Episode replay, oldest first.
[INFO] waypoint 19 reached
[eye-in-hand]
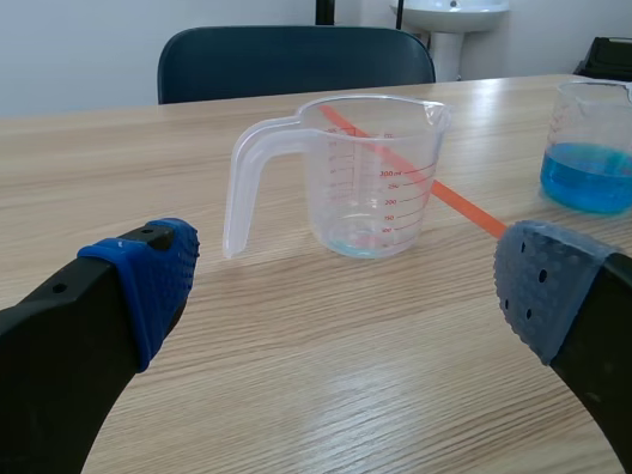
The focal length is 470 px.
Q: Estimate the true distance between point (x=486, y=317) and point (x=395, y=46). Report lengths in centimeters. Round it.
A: 62 cm
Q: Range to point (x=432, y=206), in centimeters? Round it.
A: 38 cm
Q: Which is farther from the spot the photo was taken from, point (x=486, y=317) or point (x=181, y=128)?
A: point (x=181, y=128)
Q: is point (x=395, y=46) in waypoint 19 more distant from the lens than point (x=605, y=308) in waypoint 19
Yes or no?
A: yes
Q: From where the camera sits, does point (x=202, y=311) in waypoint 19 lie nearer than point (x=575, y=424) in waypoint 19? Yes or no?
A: no
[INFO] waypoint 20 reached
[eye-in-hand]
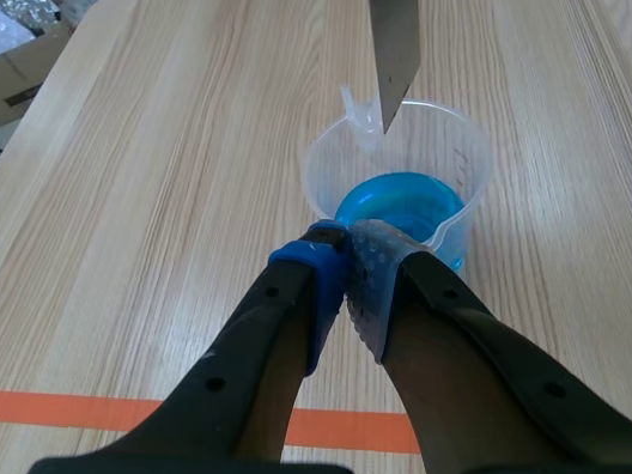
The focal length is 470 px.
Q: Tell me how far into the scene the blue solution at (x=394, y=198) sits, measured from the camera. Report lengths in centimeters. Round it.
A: 30 cm
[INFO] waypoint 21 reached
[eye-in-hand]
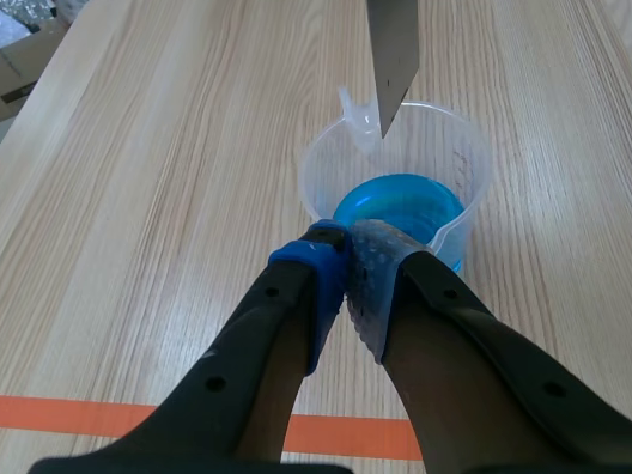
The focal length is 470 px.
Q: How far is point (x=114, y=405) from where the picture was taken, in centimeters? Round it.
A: 28 cm
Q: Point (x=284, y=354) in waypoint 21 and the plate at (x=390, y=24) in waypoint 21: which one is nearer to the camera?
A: point (x=284, y=354) in waypoint 21
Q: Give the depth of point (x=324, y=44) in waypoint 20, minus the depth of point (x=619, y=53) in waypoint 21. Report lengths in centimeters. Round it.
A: 9 cm
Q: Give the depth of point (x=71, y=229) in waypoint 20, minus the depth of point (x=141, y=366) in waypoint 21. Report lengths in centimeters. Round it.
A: 9 cm
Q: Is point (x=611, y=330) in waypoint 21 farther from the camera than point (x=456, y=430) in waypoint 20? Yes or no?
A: yes
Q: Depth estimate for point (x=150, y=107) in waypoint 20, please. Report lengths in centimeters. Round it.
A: 46 cm
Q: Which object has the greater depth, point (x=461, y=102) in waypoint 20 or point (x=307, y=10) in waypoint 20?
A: point (x=307, y=10) in waypoint 20
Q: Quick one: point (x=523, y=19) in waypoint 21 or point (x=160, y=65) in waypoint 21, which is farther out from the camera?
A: point (x=160, y=65) in waypoint 21
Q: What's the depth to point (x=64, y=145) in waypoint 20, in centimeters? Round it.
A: 45 cm
